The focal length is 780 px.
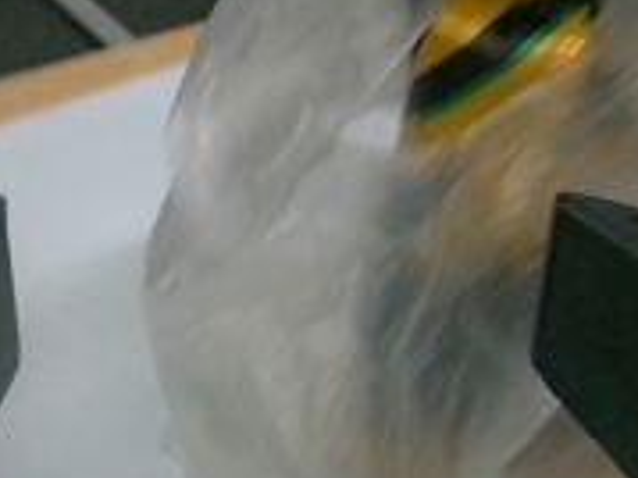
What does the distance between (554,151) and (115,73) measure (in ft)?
1.259

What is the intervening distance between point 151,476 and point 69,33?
5.239 feet

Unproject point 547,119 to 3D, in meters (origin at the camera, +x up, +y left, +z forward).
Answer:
(0.023, -0.045, 0.160)

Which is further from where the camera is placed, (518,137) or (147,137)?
(147,137)

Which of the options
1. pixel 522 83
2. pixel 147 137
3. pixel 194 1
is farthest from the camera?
pixel 194 1

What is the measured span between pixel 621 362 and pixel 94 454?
23.7 cm

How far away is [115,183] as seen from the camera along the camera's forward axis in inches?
15.80

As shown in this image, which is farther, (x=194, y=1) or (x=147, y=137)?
(x=194, y=1)

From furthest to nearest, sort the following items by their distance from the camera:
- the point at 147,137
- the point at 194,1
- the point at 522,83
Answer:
the point at 194,1
the point at 147,137
the point at 522,83

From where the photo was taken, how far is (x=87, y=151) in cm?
41.4

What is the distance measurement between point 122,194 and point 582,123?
282mm

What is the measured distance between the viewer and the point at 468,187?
0.162 meters

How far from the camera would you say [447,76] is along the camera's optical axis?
160 mm

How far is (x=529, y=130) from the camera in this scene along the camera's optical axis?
160 mm

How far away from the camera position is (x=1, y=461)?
0.275m

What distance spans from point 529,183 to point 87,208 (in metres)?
0.272

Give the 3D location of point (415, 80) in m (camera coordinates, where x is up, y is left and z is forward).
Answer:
(0.032, -0.019, 0.160)

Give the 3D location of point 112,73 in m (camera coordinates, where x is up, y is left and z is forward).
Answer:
(0.107, 0.133, 0.489)

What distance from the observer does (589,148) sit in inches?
6.37

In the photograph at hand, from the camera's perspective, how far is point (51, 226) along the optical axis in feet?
1.208

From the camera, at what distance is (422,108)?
6.39 inches

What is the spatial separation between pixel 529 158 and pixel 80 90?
1.208 feet
